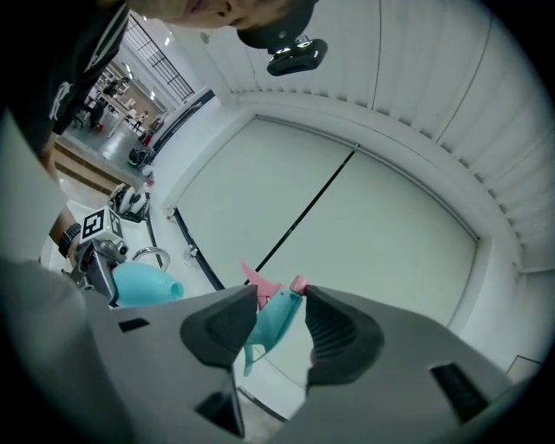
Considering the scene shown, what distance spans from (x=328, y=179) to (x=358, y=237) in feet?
1.979

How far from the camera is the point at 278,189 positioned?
1.307 metres

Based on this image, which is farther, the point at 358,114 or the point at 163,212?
the point at 163,212

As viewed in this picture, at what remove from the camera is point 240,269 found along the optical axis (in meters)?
1.153

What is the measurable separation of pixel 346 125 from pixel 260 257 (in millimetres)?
1574

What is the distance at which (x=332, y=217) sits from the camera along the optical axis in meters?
1.077

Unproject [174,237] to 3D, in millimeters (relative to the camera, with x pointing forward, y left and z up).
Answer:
(1553, 1505, -212)

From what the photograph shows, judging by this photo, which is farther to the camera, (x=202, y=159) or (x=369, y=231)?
(x=202, y=159)

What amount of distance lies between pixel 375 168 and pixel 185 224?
2395mm

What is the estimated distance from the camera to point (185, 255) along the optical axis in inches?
54.52

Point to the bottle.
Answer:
(142, 284)

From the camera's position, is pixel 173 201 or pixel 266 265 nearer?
pixel 266 265

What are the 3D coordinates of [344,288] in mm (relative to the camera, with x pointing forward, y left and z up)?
(873, -482, -501)

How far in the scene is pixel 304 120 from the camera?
4.524 ft

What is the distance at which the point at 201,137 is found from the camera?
1868 millimetres

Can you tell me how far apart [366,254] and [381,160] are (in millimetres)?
955

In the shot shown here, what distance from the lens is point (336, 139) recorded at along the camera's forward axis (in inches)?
49.58

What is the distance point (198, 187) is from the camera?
5.609 ft
